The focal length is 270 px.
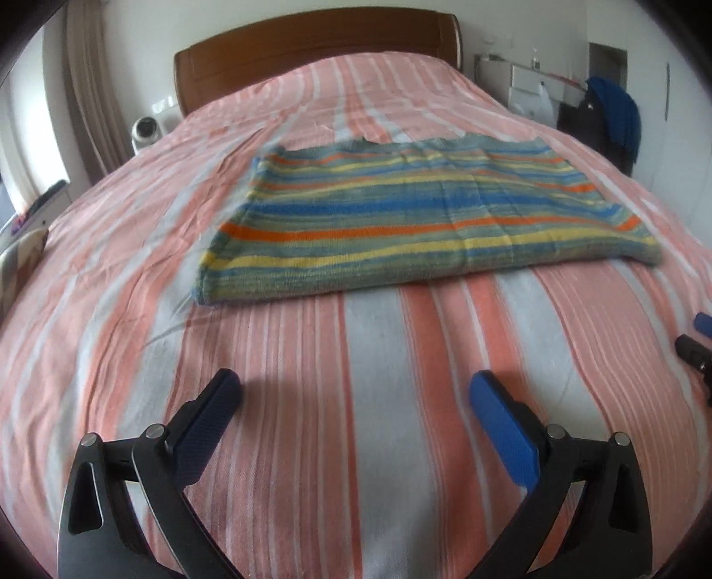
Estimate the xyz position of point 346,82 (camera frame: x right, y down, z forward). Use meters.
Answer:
(-0.030, -0.973, 0.988)

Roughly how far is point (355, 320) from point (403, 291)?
0.093ft

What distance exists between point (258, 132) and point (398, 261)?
47.3cm

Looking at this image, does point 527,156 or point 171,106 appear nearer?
point 527,156

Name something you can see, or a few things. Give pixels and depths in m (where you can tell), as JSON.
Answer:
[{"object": "bedspread", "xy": [378, 446], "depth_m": 0.081}, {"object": "knit", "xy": [423, 214], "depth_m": 0.162}, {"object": "brown wooden headboard", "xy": [316, 54]}]

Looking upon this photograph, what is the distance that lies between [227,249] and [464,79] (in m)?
1.546

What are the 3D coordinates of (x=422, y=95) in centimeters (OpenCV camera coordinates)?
(25.3, -73.8, 79.8)

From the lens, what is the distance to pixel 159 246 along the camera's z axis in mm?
184

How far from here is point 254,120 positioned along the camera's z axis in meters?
0.604

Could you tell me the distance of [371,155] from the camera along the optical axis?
27.5 centimetres

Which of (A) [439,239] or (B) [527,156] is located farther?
(B) [527,156]

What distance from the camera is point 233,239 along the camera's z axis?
5.75 inches

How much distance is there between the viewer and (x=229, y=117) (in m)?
0.787

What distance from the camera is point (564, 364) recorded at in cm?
9.0

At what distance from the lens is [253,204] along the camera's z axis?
0.170 metres

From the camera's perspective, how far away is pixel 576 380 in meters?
0.084

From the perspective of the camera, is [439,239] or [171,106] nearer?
[439,239]

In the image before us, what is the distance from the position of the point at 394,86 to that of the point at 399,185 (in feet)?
3.908
